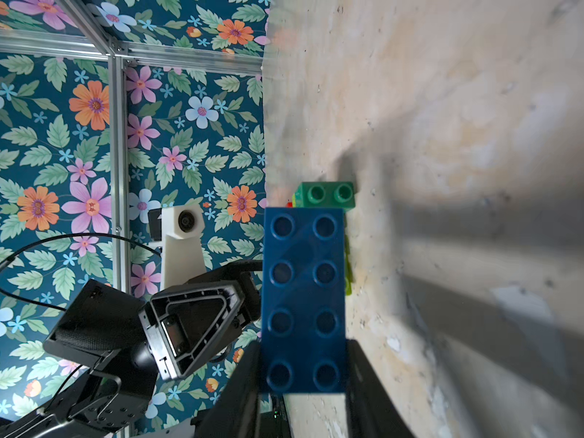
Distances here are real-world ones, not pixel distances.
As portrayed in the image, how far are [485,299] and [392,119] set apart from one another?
70 mm

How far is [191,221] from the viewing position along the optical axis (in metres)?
0.232

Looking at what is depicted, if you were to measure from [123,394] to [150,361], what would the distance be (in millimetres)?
45

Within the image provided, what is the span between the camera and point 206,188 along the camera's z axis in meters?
0.724

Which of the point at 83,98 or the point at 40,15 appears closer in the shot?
the point at 40,15

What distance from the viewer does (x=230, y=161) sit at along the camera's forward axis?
0.734 meters

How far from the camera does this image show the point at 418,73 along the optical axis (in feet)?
0.281

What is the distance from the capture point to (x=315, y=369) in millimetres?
81

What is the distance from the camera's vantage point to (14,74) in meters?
0.617

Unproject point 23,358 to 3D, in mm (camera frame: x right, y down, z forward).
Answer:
(-652, 314, 617)

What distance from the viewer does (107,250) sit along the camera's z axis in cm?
66.2

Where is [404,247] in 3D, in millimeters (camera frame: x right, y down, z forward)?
(46, 11, 99)

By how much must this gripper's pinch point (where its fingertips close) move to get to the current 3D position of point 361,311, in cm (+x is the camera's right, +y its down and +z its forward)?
(3.6, 0.0, 4.2)

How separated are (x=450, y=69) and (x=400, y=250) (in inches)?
2.44

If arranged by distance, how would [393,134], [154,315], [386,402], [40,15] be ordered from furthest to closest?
1. [40,15]
2. [154,315]
3. [393,134]
4. [386,402]

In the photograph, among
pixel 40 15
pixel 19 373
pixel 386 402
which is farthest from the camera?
pixel 19 373

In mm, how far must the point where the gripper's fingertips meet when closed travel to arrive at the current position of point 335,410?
128

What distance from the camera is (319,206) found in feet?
0.457

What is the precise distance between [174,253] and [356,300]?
16.3cm

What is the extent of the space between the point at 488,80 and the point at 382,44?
0.060 metres

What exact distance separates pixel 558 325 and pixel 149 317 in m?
0.207

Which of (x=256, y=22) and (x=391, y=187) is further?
(x=256, y=22)

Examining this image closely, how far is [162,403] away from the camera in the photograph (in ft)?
2.247

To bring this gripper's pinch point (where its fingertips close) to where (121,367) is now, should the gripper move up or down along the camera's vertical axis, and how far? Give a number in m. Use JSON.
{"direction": "down", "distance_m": 0.087}

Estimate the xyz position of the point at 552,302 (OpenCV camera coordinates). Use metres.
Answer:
(0.056, 0.017, 0.052)

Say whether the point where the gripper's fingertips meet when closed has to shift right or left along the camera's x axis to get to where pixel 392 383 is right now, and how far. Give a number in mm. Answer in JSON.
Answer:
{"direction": "right", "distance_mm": 43}

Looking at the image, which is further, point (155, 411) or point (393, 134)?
point (155, 411)
